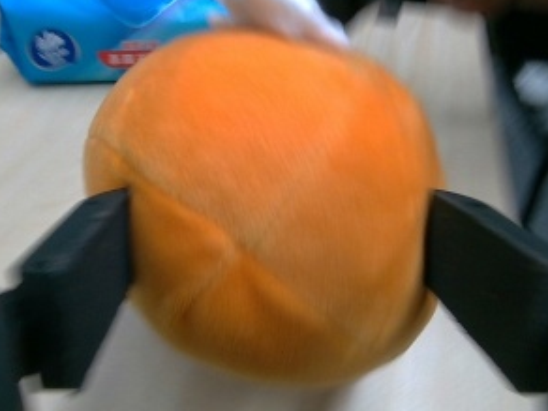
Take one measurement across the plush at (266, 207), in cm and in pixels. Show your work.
True size: about 6.3 cm
Edge pixels: (129, 201), (424, 214)
Size in the image = sqrt((424 - 129)^2 + (214 - 201)^2) = 295 px
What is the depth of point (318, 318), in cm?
7.6
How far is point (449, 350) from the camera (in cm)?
17.3
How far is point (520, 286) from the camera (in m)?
0.063
